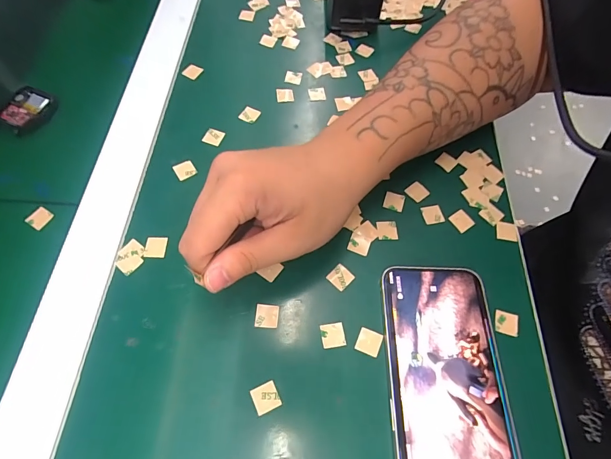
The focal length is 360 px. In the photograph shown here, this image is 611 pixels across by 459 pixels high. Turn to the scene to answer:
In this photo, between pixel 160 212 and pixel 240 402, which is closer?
pixel 240 402

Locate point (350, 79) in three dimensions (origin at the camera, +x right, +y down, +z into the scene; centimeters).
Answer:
(4.4, -14.5, 35.2)

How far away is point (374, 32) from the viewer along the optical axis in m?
0.380

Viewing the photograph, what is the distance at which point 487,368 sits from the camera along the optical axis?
0.752ft

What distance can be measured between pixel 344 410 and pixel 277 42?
0.344 meters

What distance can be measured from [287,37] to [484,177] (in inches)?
9.43

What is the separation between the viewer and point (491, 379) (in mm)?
226

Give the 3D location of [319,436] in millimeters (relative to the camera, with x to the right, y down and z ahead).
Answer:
(8, 123, 216)

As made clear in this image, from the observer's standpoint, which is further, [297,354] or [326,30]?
[326,30]

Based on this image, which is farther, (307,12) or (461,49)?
(307,12)

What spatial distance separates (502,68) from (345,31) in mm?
173

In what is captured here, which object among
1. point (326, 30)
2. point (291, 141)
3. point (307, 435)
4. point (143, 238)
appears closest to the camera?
point (307, 435)

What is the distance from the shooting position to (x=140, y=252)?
26.2cm

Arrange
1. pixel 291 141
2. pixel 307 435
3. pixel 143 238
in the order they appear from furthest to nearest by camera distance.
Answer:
pixel 291 141
pixel 143 238
pixel 307 435

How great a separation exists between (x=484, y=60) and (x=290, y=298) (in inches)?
8.88

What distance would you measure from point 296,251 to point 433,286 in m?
0.105

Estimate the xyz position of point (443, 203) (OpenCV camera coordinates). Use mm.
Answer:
(111, -21, 293)

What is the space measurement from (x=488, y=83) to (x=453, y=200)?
9.0 centimetres

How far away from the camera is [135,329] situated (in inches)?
9.36

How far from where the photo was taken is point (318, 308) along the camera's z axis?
249 millimetres

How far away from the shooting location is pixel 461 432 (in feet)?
0.695

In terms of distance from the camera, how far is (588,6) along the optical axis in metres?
0.250

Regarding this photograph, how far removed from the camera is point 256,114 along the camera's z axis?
0.327 metres
